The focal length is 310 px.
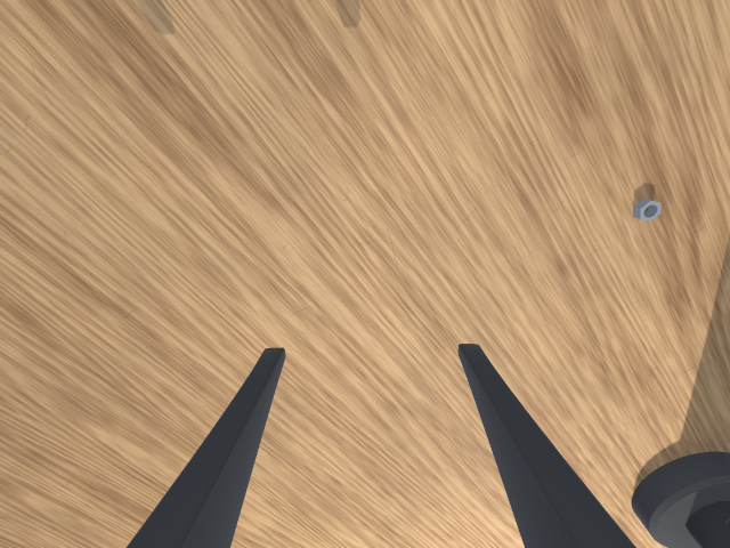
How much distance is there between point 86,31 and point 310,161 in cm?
10.7

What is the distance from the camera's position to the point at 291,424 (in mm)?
222

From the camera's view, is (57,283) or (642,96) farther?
(57,283)

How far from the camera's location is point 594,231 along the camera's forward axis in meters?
0.167

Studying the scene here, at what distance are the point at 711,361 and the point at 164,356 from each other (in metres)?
0.348

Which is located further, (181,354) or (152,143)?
(181,354)

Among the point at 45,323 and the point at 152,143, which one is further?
the point at 45,323

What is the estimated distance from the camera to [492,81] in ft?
0.463

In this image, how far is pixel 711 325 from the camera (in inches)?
7.48

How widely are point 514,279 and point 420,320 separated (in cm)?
5.9

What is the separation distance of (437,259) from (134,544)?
6.08 inches

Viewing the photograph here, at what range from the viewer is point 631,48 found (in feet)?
0.447

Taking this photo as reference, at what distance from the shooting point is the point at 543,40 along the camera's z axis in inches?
5.32

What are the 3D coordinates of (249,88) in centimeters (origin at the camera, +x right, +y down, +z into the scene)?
(-5.3, -8.4, 14.2)

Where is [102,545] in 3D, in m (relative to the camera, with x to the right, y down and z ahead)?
(-0.234, 0.241, 0.279)

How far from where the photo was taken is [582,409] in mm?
216

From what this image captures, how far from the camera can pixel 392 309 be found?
0.611 ft
